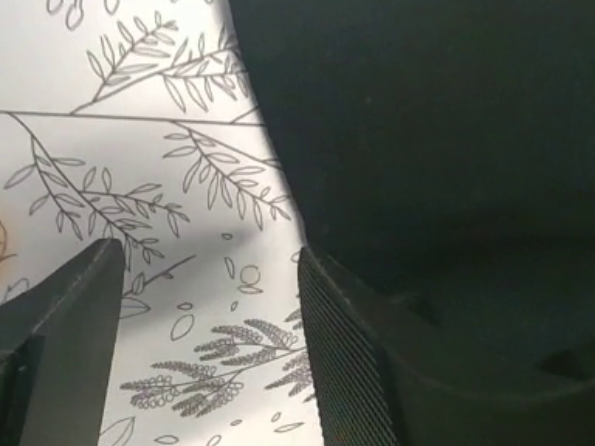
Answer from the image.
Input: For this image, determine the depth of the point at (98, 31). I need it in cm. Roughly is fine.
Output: I'd estimate 13 cm.
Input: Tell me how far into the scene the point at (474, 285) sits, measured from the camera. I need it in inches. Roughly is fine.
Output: The depth is 8 in.
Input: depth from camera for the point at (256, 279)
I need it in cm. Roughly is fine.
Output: Close to 17 cm.
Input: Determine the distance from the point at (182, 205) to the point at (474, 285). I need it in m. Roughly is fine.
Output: Estimated: 0.09 m.
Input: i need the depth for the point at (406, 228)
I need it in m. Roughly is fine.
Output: That's 0.18 m.
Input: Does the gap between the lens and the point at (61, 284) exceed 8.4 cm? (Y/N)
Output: Y.
